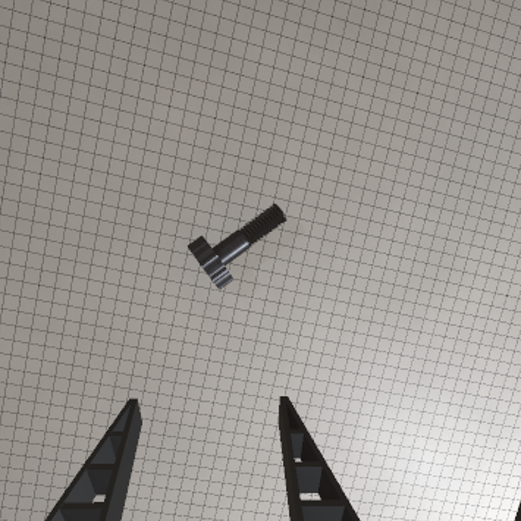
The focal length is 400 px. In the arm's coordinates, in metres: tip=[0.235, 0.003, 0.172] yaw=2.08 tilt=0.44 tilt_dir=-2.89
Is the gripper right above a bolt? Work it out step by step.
Bolt: pixel (235, 245)
Going straight down, the gripper lands at: (197, 316)
Gap right in the picture ~ 0.027 m
Gap up in the picture ~ 0.054 m
Picture right, in the arm's axes = (cos(yaw), sin(yaw)) = (cos(2.08), sin(2.08)) = (-0.487, 0.873)
Picture up, in the arm's axes = (-sin(yaw), cos(yaw)) = (-0.873, -0.487)
Move = gap right * picture right + gap up * picture up = 0.027 * (-0.487, 0.873) + 0.054 * (-0.873, -0.487) = (-0.060, -0.003) m
New position = tip + move = (0.235, 0.003) + (-0.060, -0.003) = (0.175, 0.000) m
Length of the move = sqrt((-0.060)**2 + (-0.003)**2) = 0.060 m
Lined up (within 0.02 m)? 0.060 >= 0.02, so no
